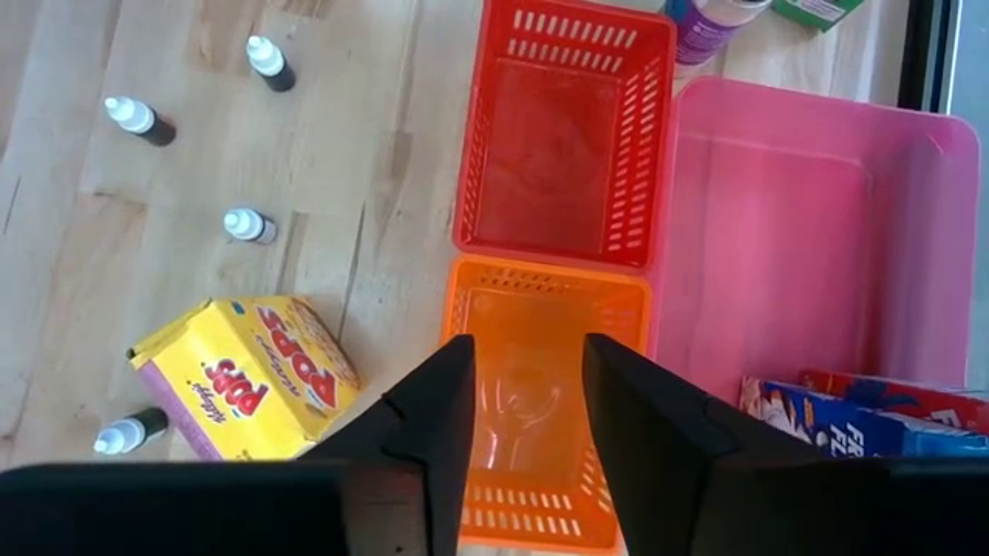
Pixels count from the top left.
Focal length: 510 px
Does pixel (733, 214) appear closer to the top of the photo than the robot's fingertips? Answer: Yes.
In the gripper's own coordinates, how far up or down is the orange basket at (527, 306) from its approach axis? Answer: The TCP, moving up or down in gripper coordinates to center on the orange basket at (527, 306), needs to go 7.8 cm down.
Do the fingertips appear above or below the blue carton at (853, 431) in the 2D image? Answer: In the 2D image, the fingertips are above the blue carton at (853, 431).
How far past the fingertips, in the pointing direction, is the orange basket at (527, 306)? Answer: About 20.6 cm.
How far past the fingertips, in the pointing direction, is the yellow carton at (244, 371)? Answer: About 7.5 cm.
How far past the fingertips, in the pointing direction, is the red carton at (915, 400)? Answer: About 12.4 cm.
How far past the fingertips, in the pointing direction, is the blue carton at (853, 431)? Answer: About 10.6 cm.
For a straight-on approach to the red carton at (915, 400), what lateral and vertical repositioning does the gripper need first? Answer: Roughly 20.9 cm right and 9.5 cm down.
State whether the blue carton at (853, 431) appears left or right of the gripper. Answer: Right, judging by the image.
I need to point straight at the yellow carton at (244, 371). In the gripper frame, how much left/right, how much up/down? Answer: The alignment correction needed for the yellow carton at (244, 371) in the end effector's frame is 10.8 cm left and 4.8 cm down.
